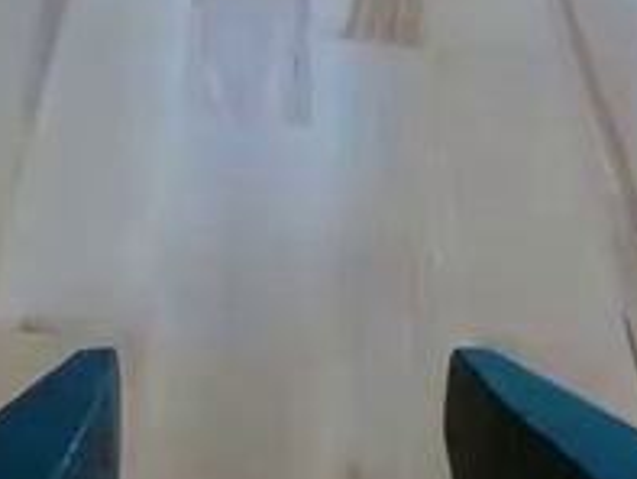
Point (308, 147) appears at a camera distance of 33.2 centimeters.
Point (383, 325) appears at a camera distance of 28.7 centimeters.
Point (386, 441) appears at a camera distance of 26.2 centimeters.
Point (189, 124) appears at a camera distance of 33.0 centimeters.
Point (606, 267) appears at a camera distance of 31.7 centimeters.
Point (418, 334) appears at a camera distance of 28.7 centimeters.
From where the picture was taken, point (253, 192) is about 31.4 centimeters away.
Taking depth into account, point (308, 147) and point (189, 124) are 3.8 centimeters apart.
